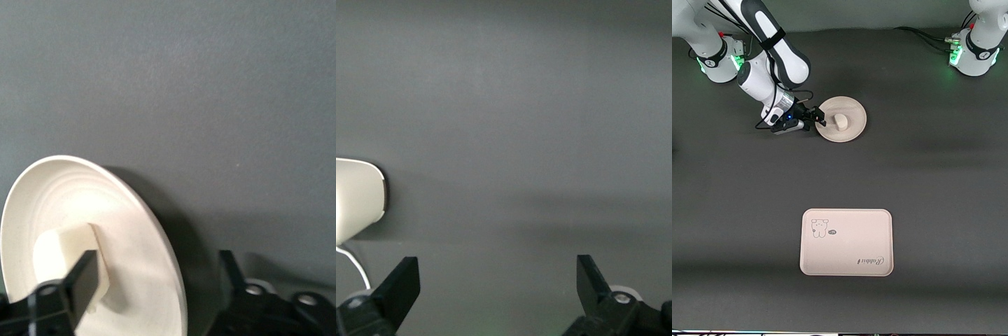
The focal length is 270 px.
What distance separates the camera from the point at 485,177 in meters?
0.584

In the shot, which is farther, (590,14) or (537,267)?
(537,267)

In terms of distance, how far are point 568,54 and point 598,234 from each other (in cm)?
38.8

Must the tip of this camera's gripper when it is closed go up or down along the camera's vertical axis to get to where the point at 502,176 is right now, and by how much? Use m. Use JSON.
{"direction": "up", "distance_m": 0.045}

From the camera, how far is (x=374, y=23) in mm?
542

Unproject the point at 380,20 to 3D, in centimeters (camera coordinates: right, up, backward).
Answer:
(-24.1, 29.0, -54.1)

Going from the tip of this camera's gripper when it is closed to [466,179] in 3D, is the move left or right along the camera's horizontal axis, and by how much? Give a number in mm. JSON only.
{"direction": "left", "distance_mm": 77}

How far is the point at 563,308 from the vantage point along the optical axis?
62.9 cm

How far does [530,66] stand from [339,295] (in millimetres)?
682

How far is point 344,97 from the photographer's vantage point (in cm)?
57.1

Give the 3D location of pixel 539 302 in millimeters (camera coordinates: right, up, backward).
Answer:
(85, -318, -630)

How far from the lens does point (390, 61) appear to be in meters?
0.553

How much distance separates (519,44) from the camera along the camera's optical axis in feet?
1.749

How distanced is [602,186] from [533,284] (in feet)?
0.910

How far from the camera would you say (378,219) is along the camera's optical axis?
0.589 meters

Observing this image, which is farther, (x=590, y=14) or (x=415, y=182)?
(x=415, y=182)

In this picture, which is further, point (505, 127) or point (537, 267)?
point (537, 267)

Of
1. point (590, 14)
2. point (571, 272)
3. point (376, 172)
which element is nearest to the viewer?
point (590, 14)

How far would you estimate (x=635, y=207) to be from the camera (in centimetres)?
57.8

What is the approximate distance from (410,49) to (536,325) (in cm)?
67.5

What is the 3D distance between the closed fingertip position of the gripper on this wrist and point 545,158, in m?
0.425

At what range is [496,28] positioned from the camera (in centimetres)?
53.0

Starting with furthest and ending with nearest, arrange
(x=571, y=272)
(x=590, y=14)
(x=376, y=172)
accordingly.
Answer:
(x=571, y=272) → (x=376, y=172) → (x=590, y=14)

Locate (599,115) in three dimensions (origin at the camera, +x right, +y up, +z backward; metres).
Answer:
(0.196, 0.107, -0.548)

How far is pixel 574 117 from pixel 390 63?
38.7 cm

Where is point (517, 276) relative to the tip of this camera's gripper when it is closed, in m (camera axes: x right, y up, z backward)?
(0.035, -0.187, -0.458)

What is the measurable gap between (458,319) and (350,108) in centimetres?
53.5
